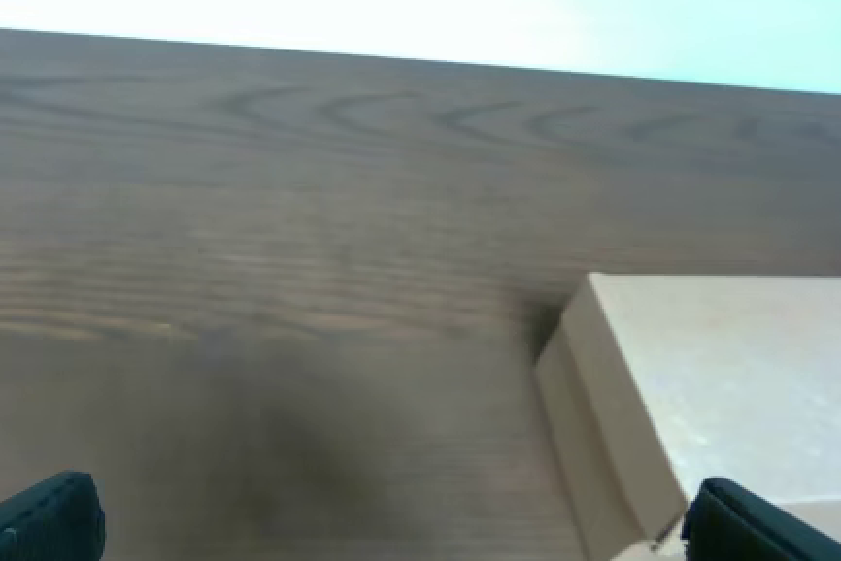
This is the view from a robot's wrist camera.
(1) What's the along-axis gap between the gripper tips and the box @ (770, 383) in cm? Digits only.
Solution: 19.2
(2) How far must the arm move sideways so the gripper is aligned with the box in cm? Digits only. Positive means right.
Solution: +19.3
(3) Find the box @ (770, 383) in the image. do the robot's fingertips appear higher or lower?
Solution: lower
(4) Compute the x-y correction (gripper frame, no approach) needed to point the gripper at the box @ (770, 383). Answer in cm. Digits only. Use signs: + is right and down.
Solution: (+19.3, +11.1)
